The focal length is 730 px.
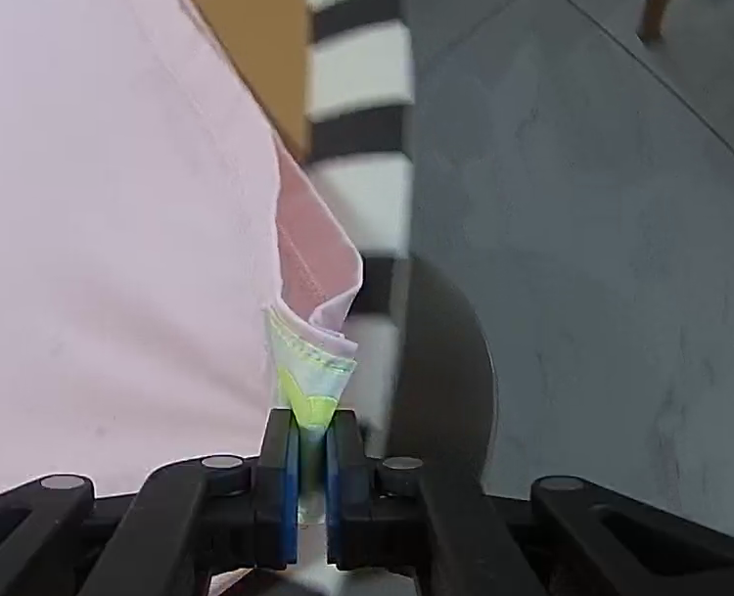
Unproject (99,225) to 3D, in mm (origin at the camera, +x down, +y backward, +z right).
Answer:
(-26, -250, -96)

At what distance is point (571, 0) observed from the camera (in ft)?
3.366

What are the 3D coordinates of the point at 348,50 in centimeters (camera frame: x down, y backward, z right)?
(-7.6, -21.7, -0.5)

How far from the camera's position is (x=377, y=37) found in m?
0.214

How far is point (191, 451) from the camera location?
20.8 cm

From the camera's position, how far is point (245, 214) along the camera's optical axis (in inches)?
8.61

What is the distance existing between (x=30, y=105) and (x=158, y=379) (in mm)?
158

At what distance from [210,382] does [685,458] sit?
0.779m

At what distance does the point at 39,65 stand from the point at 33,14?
40mm

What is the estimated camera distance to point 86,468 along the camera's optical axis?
226mm

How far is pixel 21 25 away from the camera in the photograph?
12.55 inches

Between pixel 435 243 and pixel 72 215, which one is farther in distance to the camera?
pixel 435 243

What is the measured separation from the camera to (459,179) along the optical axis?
3.458 ft

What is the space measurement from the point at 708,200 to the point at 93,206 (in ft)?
2.744

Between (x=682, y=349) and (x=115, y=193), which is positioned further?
(x=682, y=349)

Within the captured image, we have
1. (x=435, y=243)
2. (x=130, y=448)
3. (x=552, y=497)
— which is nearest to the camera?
(x=552, y=497)

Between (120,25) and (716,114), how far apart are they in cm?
85.7

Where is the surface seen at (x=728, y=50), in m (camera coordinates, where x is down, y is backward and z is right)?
(-0.342, -0.898, 0.513)

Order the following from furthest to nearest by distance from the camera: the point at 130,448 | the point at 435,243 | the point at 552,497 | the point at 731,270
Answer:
the point at 435,243 → the point at 731,270 → the point at 130,448 → the point at 552,497

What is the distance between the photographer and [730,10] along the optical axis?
90.4cm

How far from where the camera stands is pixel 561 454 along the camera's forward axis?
0.906 meters

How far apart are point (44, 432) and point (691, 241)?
844mm

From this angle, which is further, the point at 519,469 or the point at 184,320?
the point at 519,469
